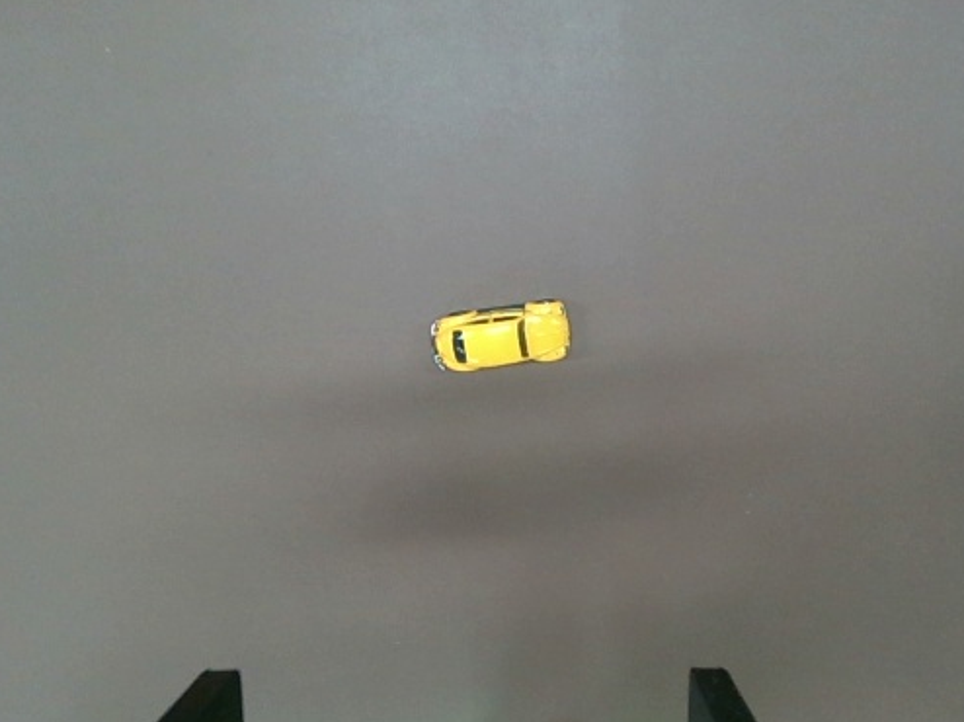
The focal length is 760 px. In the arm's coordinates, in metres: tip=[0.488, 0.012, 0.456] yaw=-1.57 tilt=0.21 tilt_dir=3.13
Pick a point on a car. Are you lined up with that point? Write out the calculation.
Car: pixel (500, 336)
Spot straight below the gripper: (502, 300)
Error right in the picture ≈ -0.001 m
Error up in the picture ≈ -0.022 m
Picture right, in the arm's axes = (cos(yaw), sin(yaw)) = (cos(-1.57), sin(-1.57)) = (0.001, -1.000)
Picture up, in the arm's axes = (-sin(yaw), cos(yaw)) = (1.000, 0.001)
Move = error right · picture right + error up · picture up = -0.001 · (0.001, -1.000) + (-0.022) · (1.000, 0.001) = (-0.022, 0.001) m
New position = tip + move = (0.488, 0.012) + (-0.022, 0.001) = (0.466, 0.013) m
Length of the move = √((-0.022)² + 0.001²) = 0.022 m
Lined up (within 0.02 m)? 0.022 ≥ 0.02, so no
